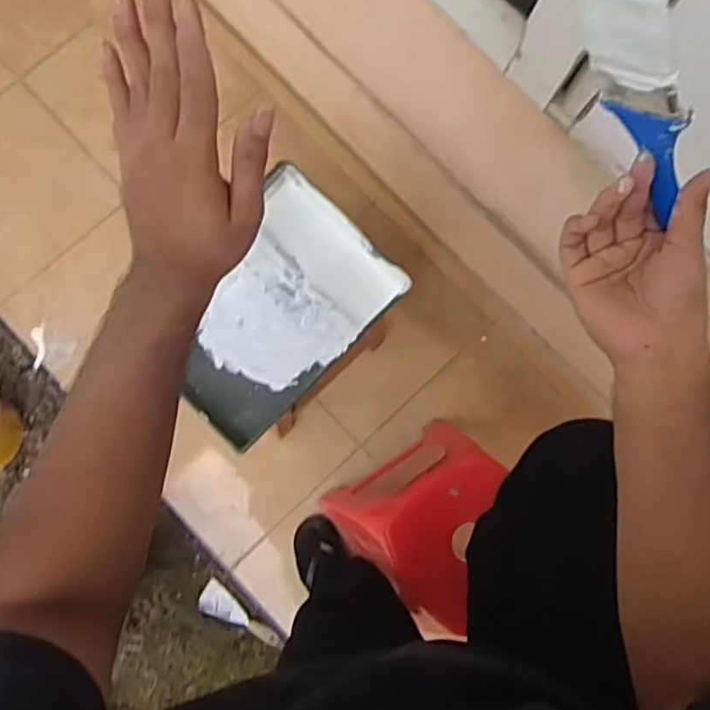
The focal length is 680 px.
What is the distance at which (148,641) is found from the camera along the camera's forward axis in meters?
1.575

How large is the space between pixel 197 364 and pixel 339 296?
253mm

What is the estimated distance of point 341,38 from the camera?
4.359ft

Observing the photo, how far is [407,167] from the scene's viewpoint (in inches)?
58.79

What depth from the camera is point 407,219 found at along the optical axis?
64.35 inches

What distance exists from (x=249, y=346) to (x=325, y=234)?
218 millimetres

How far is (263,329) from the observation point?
1.097 m

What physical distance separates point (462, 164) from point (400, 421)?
2.025 ft

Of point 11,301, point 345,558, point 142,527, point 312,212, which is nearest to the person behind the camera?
point 142,527

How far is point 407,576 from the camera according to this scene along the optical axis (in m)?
1.130

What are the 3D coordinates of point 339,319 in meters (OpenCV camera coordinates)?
(-0.026, -0.058, 1.098)

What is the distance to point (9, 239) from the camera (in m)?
1.621

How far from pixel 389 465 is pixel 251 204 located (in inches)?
43.59

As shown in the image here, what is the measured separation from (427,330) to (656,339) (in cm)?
119.7

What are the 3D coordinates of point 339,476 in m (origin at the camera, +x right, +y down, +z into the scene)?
(-0.037, 0.283, 1.579)

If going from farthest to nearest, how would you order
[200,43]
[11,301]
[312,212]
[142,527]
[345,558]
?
[11,301] > [345,558] > [312,212] > [142,527] > [200,43]

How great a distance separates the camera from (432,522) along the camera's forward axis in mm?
1133

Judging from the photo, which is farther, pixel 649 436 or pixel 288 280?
pixel 288 280

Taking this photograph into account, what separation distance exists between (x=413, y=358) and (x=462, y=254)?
0.907ft

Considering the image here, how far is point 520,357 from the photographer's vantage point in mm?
1590

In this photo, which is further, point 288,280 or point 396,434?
point 396,434

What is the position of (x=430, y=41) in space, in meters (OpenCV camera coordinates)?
(0.136, -0.564, 1.226)

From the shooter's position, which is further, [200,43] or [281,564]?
[281,564]
